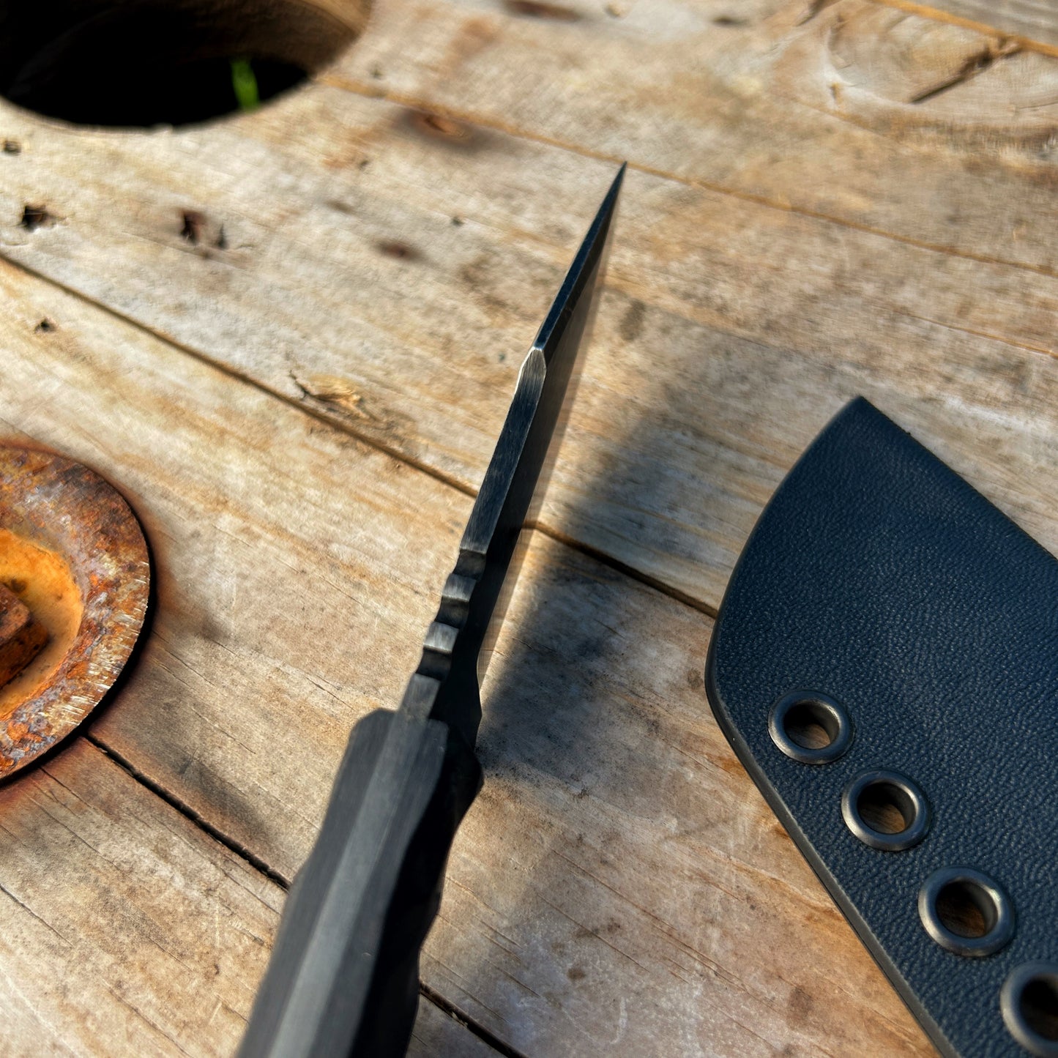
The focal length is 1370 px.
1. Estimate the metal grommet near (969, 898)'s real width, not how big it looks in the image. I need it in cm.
1.0 centimetres or so.
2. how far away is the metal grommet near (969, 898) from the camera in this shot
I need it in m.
Roughly 0.136 metres from the viewpoint.
